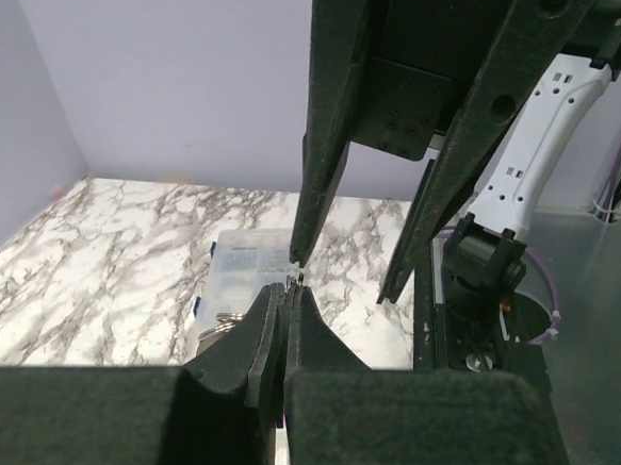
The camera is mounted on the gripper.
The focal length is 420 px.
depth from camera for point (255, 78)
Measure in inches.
Its depth is about 29.4 inches.
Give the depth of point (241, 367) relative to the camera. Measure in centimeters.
Close to 7.8 centimeters.
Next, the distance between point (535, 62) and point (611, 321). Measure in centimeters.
56.0 centimeters or so.
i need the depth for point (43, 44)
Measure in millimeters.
It's about 778 millimeters away.
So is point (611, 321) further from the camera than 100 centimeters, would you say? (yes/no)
No
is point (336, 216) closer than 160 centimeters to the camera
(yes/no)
Yes
